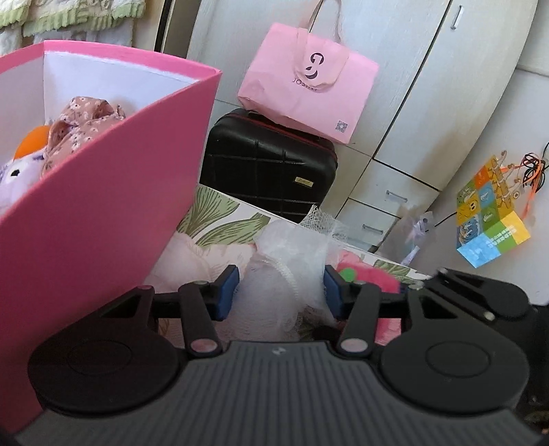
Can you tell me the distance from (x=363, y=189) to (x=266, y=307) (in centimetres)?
88.1

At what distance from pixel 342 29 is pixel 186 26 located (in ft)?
2.034

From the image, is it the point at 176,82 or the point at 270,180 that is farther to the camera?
the point at 270,180

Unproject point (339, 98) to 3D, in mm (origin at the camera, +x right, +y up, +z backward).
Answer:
(161, 293, -605)

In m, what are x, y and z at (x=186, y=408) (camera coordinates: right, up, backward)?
(-0.019, -0.040, -0.039)

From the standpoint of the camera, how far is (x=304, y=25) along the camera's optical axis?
0.596m

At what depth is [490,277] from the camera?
49.9 centimetres

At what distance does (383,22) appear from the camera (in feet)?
1.797

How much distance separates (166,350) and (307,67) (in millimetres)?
684

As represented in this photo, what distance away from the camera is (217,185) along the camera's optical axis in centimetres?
70.8

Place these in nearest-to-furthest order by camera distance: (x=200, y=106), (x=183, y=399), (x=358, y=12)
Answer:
(x=183, y=399) < (x=200, y=106) < (x=358, y=12)

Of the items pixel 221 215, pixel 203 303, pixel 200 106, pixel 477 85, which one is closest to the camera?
pixel 203 303

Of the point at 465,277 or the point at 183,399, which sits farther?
the point at 465,277

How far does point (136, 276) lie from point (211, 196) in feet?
0.352

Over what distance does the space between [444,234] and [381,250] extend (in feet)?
1.081

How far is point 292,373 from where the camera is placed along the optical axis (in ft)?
0.165

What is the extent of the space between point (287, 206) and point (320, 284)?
22.98 inches

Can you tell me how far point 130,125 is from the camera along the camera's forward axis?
7.3 centimetres

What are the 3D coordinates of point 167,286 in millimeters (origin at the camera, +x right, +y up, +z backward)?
(-69, -48, -147)

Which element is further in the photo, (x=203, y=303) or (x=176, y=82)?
(x=176, y=82)

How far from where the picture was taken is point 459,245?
54.3cm

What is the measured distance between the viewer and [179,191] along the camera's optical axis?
160 millimetres

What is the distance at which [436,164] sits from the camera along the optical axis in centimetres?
81.1
